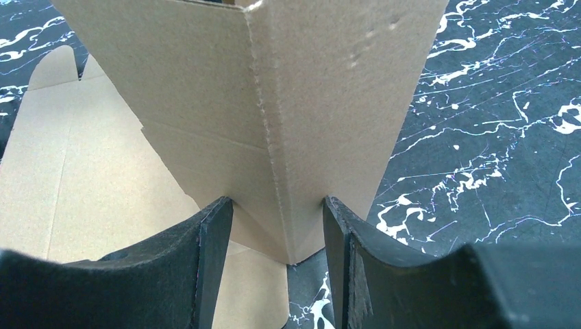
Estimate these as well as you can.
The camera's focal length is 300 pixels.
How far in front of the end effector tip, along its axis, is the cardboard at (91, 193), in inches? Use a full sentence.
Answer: Depth-wise, along the approach, the cardboard at (91, 193) lies in front of the fingers by 2.6 in.
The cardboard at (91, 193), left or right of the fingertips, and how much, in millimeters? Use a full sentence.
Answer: Measured sideways from the fingers, the position of the cardboard at (91, 193) is 165 mm to the left.
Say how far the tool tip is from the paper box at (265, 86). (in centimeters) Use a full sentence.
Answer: The paper box at (265, 86) is located 8.3 cm from the end effector's fingertips.
